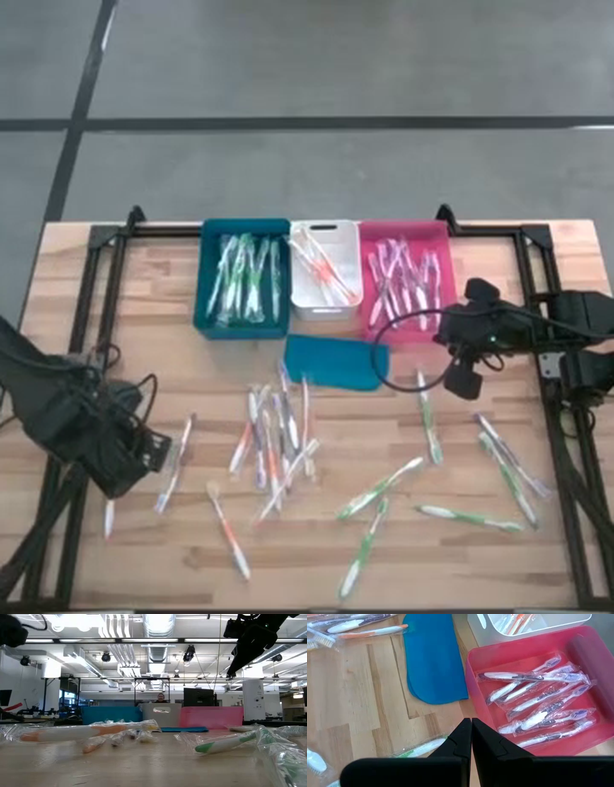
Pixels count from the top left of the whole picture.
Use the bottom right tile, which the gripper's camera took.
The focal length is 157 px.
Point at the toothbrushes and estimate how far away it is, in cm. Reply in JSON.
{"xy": [536, 701], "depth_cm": 28.0}
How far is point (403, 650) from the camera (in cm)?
28.7
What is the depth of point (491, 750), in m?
0.06
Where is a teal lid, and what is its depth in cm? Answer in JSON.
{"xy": [431, 667], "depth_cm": 28.2}
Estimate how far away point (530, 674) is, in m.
0.29
